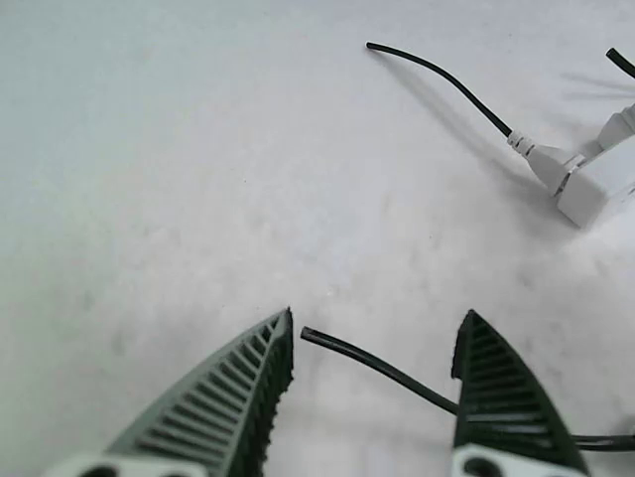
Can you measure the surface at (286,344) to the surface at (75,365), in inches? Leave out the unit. 4.7
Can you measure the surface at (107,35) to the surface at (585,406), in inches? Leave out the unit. 14.6
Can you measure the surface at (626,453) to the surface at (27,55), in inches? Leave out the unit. 16.2
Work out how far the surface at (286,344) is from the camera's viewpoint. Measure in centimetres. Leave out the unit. 11.6
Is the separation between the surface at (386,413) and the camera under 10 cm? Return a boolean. false
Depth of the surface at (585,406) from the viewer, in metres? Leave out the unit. 0.175
